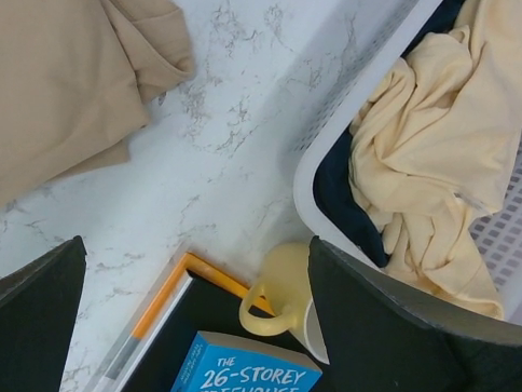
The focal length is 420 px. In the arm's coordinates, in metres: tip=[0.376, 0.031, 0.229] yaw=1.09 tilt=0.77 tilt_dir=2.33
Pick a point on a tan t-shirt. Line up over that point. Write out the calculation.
Tan t-shirt: at (12, 65)
Spot straight below the gripper: (118, 181)
Error right in the image ≈ -0.075 m
Error up in the image ≈ 0.087 m
Image right, in the arm's axes = (cos(yaw), sin(yaw)) = (cos(1.09), sin(1.09)) = (0.462, 0.887)
Image up, in the arm's axes = (-sin(yaw), cos(yaw)) = (-0.887, 0.462)
Move = error right · image right + error up · image up = -0.075 · (0.462, 0.887) + 0.087 · (-0.887, 0.462) = (-0.112, -0.026) m
Target = tip + move = (0.376, 0.031) + (-0.112, -0.026) = (0.264, 0.005) m
Distance to move = √((-0.112)² + (-0.026)²) = 0.115 m
Lined up to begin with (within 0.02 m)? 0.115 ≥ 0.02, so no
